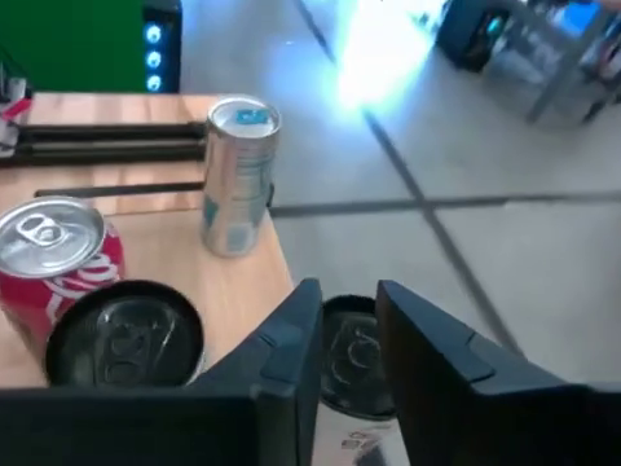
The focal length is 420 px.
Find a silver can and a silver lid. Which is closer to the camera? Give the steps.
Silver can: at (245, 121), depth ≈ 29.8 cm
Silver lid: at (43, 238), depth ≈ 21.1 cm
Compare the depths: 21.1 < 29.8
Closer: silver lid
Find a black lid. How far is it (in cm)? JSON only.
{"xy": [127, 337], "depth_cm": 15.2}
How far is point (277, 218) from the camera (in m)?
1.821
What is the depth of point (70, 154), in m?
0.607
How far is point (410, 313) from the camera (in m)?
0.083
